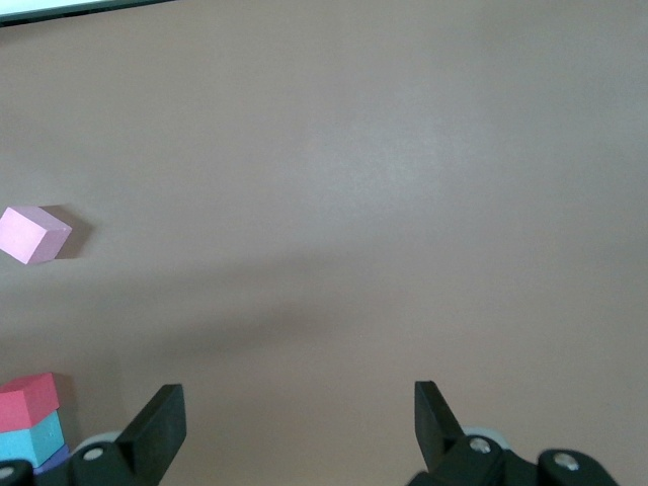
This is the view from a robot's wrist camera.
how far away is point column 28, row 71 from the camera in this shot 58.6 centimetres
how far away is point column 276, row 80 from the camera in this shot 58.8 centimetres
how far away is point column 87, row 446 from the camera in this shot 10.5 centimetres
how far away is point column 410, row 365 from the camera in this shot 62.7 centimetres
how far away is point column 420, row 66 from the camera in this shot 58.7 centimetres
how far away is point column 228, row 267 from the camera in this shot 61.3 centimetres
